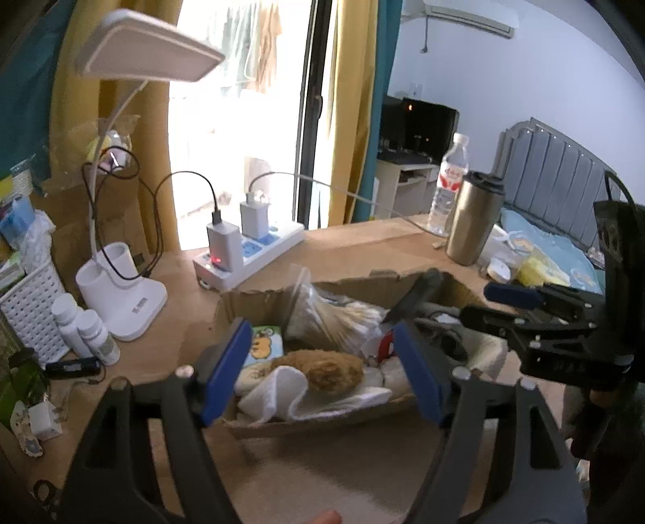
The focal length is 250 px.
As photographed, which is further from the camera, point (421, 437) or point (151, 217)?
point (151, 217)

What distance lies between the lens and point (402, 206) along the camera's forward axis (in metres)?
1.486

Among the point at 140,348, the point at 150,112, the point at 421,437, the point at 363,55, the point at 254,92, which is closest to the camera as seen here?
the point at 421,437

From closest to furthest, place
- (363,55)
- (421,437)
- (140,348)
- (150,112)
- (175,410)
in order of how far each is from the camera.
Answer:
(175,410)
(421,437)
(140,348)
(150,112)
(363,55)

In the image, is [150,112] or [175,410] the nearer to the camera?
[175,410]

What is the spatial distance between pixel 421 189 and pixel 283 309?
63.86 inches

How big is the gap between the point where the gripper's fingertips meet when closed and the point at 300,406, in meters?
0.056

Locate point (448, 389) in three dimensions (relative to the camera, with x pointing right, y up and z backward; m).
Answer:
(0.043, -0.044, -0.067)

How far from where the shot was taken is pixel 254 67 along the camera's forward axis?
3.728 feet

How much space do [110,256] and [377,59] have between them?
116.2cm

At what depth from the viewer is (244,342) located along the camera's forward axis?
105mm

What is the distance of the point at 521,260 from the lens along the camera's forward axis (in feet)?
1.242

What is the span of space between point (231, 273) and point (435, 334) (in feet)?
0.810

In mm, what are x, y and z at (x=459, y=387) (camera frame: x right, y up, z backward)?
(47, -43, -66)

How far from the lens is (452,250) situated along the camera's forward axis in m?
0.416

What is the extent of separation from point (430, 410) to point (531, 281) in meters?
0.446

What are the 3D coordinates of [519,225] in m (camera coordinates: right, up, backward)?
(1.342, 0.233, -1.254)

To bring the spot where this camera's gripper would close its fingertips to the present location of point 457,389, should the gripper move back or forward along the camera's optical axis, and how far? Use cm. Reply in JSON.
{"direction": "back", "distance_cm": 6.4}

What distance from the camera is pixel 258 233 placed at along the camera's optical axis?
14.61 inches

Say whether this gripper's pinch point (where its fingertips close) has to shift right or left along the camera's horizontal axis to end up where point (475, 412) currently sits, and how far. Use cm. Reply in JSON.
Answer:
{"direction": "right", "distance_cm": 4.7}

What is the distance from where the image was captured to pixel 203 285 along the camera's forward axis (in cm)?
31.1

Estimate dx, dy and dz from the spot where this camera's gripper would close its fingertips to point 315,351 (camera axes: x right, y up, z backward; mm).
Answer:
(-4, -33, -44)

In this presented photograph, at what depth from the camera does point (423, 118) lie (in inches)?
59.90

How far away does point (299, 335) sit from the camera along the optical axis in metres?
0.217

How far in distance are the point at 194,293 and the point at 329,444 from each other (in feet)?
0.818

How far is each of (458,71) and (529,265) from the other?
2026mm
